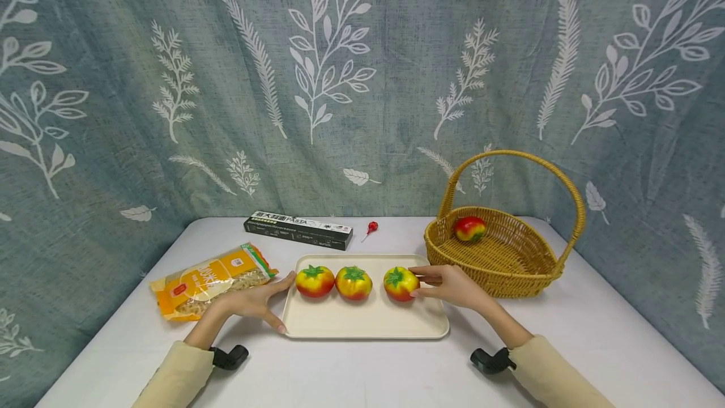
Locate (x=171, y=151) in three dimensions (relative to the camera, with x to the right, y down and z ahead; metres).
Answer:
(-0.430, -0.135, 0.659)

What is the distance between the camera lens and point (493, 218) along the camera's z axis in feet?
2.304

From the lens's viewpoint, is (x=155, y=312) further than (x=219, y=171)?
No

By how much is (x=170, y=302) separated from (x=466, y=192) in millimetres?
726

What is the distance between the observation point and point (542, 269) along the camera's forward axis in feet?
1.916

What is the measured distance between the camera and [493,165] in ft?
2.405

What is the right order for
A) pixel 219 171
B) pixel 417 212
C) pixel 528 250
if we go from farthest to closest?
pixel 417 212 > pixel 219 171 > pixel 528 250

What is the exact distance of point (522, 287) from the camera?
1.763 ft

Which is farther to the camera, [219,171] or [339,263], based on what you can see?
[219,171]

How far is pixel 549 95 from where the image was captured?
0.597m

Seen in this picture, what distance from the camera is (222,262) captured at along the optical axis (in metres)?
0.609

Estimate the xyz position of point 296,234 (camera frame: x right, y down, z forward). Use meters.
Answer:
(-0.146, 0.089, 0.708)

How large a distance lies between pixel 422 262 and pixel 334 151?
13.88 inches

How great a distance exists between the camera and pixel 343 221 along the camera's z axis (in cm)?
76.3

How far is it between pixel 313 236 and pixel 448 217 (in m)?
0.337

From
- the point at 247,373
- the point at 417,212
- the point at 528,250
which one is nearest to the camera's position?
the point at 247,373

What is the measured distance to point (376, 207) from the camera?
785 millimetres

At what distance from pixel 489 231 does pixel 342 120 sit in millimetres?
476

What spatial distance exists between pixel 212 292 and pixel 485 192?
70.7 centimetres

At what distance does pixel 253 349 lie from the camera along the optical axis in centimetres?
47.3

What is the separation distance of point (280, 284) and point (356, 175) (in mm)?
340

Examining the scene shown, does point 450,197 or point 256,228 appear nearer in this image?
point 450,197

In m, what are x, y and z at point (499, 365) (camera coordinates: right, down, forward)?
(0.212, 0.262, 0.408)
